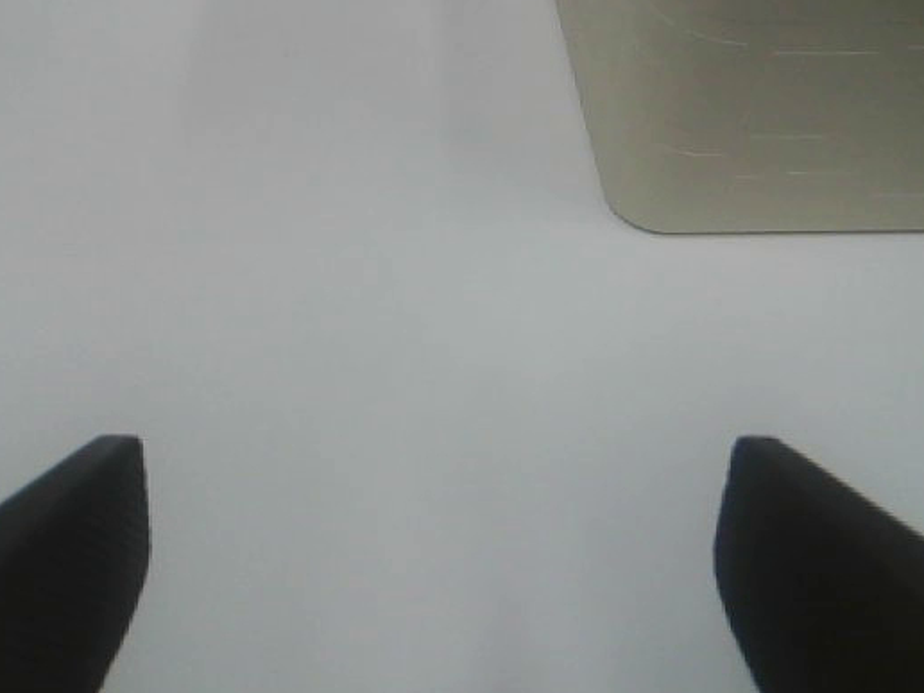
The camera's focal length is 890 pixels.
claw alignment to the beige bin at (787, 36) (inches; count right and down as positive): 6, -1
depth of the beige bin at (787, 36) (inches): 15
